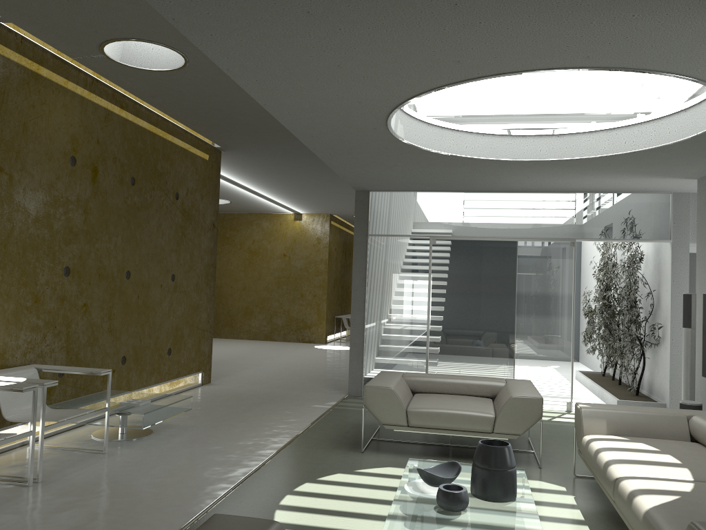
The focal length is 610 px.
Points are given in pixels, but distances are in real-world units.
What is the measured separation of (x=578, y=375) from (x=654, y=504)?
775cm

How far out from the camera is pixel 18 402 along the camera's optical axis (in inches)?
180

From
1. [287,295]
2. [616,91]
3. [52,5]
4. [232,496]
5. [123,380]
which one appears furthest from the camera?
[287,295]

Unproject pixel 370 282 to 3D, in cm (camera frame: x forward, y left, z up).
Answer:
(803, -23, -23)

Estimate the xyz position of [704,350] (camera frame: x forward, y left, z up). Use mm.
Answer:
(5619, -3235, -783)

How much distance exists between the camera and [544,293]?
298 inches

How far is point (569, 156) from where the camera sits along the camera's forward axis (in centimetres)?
579

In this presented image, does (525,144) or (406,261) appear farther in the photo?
(406,261)

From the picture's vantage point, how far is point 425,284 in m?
7.90

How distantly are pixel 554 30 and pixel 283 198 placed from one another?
34.3 feet

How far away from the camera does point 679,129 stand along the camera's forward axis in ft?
16.4

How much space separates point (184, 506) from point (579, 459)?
3314mm

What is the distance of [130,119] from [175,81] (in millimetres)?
930

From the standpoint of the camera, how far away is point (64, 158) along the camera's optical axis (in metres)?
5.42

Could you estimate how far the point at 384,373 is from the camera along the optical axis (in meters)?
5.95

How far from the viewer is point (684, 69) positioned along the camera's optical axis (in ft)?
11.4

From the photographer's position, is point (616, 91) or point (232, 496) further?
point (616, 91)

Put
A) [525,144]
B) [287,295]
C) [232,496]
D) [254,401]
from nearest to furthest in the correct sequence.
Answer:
[232,496] < [525,144] < [254,401] < [287,295]

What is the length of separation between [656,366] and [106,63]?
23.7ft

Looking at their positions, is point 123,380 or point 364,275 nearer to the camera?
point 123,380

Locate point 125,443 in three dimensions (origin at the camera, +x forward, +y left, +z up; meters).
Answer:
(5.22, 1.94, -1.52)

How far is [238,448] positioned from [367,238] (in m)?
3.65

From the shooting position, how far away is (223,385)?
8459 mm
